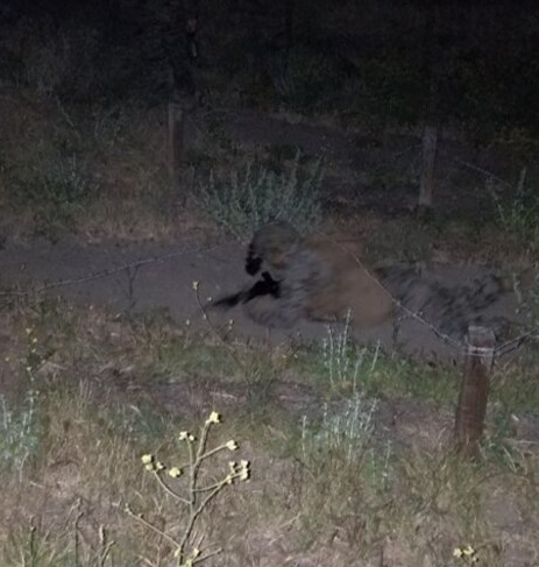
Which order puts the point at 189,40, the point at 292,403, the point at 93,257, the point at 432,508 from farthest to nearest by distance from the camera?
the point at 189,40, the point at 93,257, the point at 292,403, the point at 432,508

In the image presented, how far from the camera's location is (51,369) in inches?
236

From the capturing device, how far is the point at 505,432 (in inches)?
214

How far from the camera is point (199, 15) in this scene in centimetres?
1696

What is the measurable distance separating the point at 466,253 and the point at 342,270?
1156 mm

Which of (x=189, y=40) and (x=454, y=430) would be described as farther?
(x=189, y=40)

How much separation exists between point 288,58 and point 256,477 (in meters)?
9.70

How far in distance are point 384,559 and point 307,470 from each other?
650mm

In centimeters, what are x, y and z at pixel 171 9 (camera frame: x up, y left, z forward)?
(283, 101, 1064)

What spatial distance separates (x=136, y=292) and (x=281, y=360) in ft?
5.02

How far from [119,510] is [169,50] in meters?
7.08

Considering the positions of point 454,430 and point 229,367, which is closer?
point 454,430

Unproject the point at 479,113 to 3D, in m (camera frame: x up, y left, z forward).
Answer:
(2.10, -2.59, 12.67)

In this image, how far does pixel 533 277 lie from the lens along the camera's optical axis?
25.4ft

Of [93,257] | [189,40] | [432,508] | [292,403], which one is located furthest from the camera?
[189,40]

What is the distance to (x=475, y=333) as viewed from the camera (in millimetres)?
4863

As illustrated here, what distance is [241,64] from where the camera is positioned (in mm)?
14189

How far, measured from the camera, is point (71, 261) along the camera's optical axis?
25.7 feet

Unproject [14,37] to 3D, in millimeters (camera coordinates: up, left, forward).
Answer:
(3292, 3416, 13832)

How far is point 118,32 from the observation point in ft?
49.6

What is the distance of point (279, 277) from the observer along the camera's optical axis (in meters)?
7.58

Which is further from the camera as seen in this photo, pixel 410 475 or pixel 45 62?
pixel 45 62

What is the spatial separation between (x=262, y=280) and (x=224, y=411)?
6.87 ft
